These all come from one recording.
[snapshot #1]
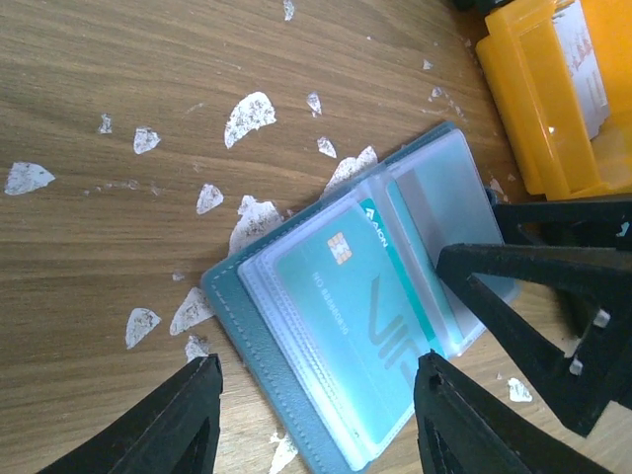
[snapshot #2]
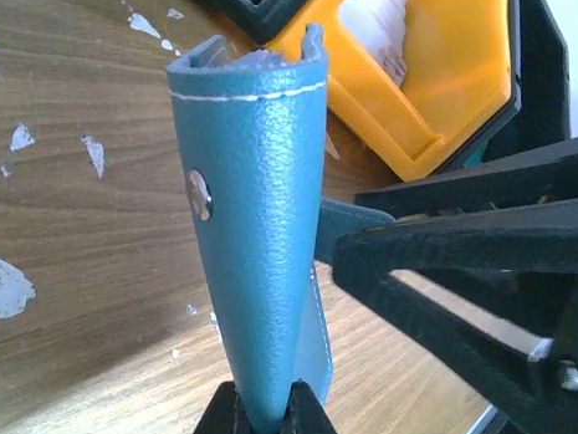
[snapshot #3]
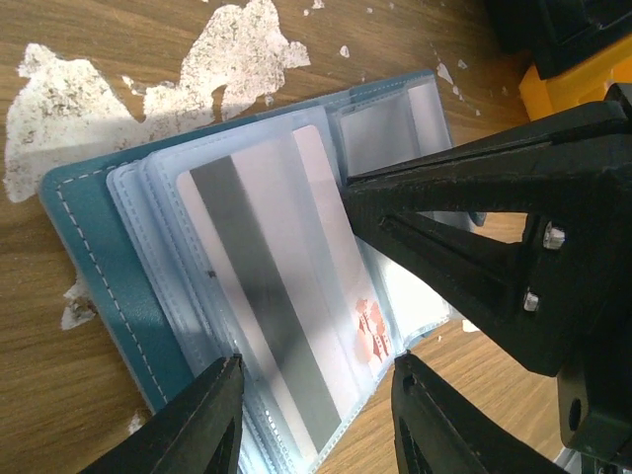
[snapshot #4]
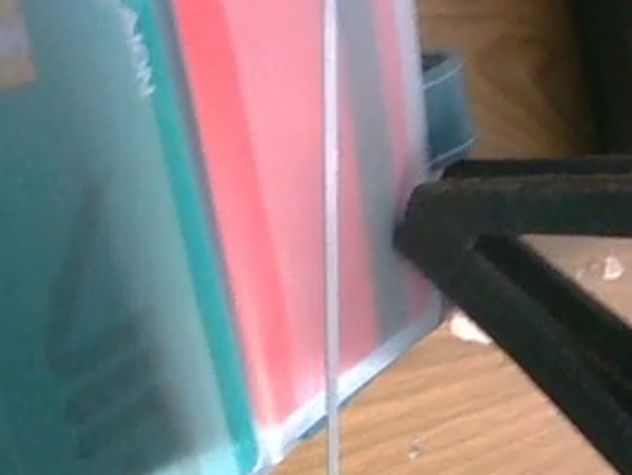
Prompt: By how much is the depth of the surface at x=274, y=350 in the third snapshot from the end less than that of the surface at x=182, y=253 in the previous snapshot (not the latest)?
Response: 0.02 m

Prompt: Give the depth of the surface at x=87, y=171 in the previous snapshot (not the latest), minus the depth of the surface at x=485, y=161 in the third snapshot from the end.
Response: -0.30 m

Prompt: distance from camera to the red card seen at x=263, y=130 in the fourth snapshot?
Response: 0.15 m

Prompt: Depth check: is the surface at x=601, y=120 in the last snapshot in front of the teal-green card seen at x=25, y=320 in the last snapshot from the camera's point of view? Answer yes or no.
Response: no

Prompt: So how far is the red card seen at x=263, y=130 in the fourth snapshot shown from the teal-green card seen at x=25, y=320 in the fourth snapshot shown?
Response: 0.05 m

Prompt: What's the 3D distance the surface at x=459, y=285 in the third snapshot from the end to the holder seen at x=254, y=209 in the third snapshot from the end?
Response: 0.13 m

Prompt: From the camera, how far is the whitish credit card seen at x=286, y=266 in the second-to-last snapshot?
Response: 0.11 m

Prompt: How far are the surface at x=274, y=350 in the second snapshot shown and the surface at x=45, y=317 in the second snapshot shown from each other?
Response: 0.11 m

